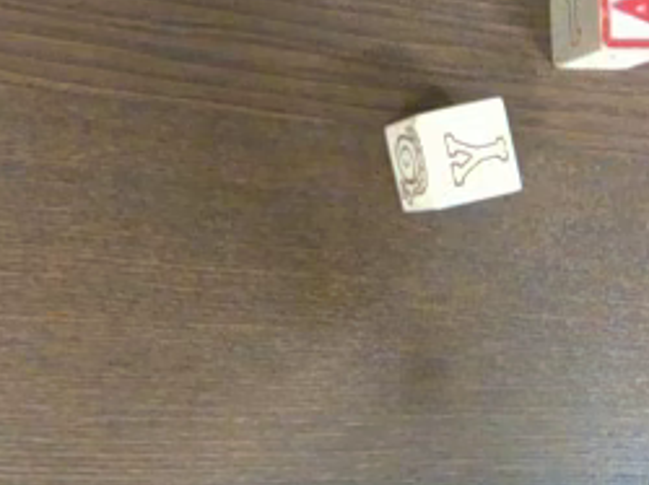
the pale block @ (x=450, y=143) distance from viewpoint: 0.26 m
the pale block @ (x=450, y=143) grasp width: 0.04 m
